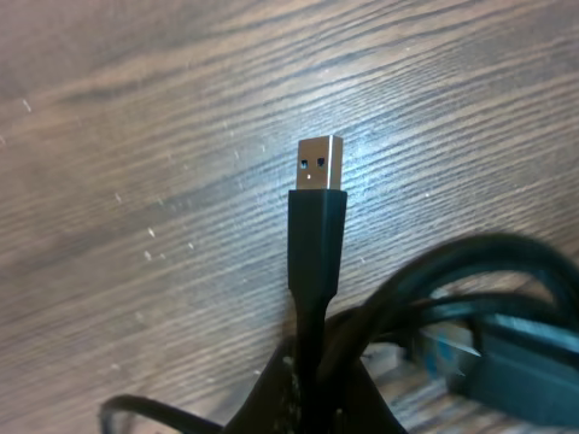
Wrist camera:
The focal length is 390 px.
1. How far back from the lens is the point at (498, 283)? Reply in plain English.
The point at (498, 283) is at a depth of 17.2 cm.
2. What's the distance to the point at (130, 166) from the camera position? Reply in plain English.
Measured from the camera, the point at (130, 166) is 19.2 cm away.
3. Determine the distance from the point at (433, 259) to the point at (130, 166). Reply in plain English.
The point at (130, 166) lies at a distance from the point at (433, 259) of about 14.8 cm.
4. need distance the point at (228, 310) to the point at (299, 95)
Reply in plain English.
The point at (299, 95) lies at a distance from the point at (228, 310) of about 10.6 cm.
